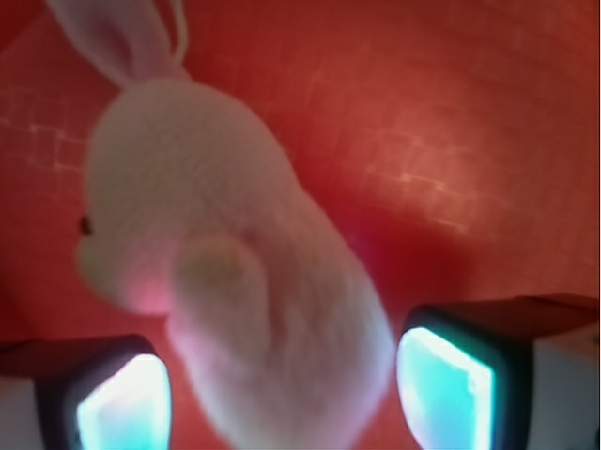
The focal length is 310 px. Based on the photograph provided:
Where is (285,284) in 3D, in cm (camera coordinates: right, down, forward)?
(0.0, 0.7, 3.9)

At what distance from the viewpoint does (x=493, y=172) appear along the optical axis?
0.07 meters

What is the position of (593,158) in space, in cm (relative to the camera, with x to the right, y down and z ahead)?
(7.6, -1.7, 6.8)

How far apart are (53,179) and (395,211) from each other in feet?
0.28

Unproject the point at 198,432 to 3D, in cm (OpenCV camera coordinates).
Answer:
(-2.7, 6.3, 9.2)

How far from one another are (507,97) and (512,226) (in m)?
0.03

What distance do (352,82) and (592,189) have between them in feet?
0.22

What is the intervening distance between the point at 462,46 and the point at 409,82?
1.4 cm

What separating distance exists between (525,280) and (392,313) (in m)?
0.04

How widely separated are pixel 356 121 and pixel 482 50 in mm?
32

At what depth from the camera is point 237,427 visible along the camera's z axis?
0.04 m

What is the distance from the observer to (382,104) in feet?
0.22

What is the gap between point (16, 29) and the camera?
0.07m

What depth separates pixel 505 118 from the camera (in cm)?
6.7

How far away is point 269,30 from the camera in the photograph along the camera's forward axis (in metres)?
0.07

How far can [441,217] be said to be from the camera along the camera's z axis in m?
0.07

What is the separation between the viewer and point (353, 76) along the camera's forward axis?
2.61 inches

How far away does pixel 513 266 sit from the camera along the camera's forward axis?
75mm
